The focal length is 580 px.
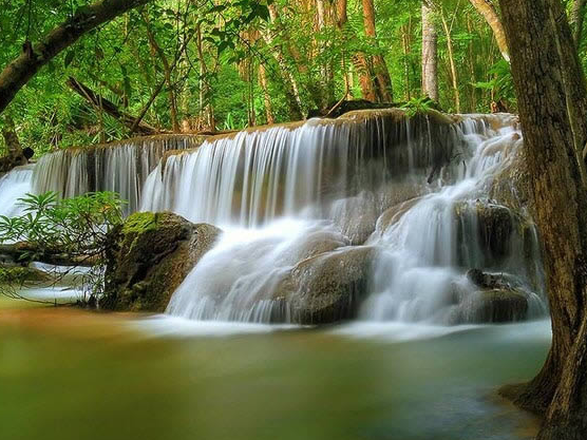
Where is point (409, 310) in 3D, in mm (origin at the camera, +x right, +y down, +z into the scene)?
(1369, 1066, 6878)

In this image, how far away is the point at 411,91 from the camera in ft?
69.4

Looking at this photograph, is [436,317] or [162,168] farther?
[162,168]

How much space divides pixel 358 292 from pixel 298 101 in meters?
9.62

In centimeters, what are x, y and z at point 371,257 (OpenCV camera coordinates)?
(99, 48, 740)

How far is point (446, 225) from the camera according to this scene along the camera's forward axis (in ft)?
25.2

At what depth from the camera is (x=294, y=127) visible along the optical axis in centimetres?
1109

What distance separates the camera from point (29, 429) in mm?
3776

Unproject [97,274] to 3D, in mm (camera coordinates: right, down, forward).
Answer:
(-2940, 815, 8775)

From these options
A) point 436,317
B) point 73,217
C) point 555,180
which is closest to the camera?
point 555,180

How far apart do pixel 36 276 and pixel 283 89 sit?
7.32 metres

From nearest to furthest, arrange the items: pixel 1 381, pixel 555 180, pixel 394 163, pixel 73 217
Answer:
1. pixel 555 180
2. pixel 1 381
3. pixel 73 217
4. pixel 394 163

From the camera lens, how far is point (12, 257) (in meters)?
6.97

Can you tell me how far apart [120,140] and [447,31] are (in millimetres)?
9007

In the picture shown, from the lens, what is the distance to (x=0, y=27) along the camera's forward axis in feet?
13.6

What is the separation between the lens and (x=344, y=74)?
46.9 ft

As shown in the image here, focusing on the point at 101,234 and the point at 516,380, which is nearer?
the point at 516,380

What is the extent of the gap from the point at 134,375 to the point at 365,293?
3127 millimetres

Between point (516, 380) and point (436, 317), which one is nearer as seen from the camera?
point (516, 380)

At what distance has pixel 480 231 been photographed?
7.50 meters

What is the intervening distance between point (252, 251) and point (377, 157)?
2981 mm

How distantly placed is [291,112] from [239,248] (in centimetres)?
868

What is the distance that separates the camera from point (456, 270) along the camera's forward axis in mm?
7395
